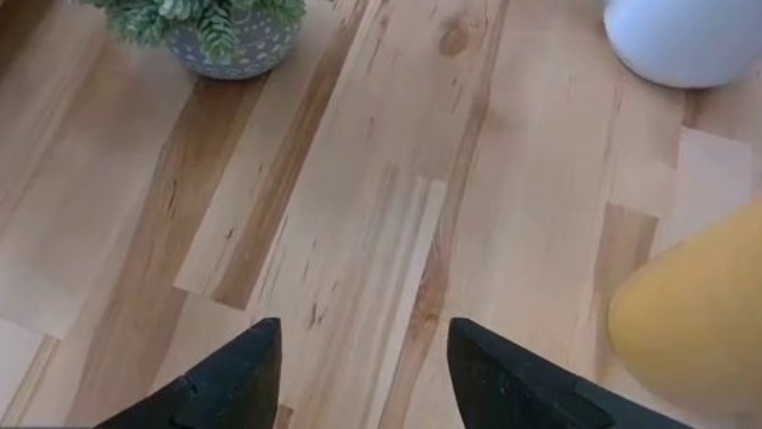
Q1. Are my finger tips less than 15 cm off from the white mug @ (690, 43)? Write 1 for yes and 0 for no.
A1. 0

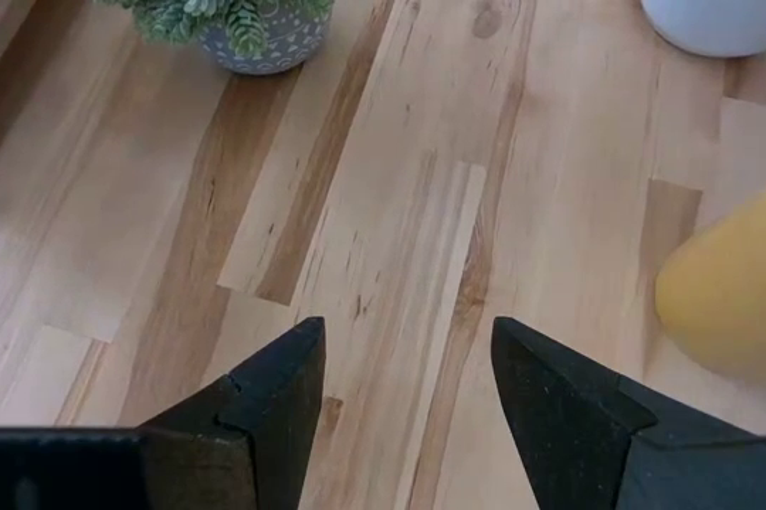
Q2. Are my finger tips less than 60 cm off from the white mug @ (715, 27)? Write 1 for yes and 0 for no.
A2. 1

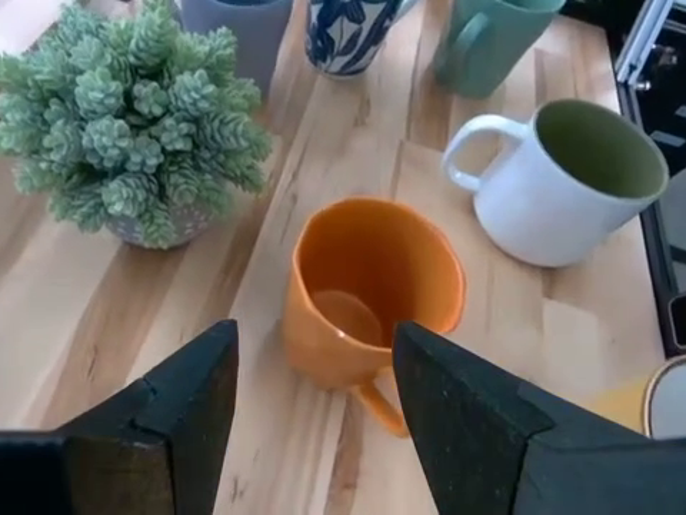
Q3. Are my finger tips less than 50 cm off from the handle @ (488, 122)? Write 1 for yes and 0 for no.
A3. 1

